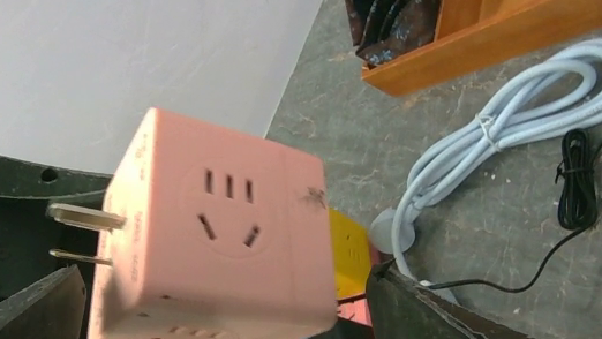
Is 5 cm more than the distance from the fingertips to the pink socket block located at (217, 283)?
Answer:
Yes.
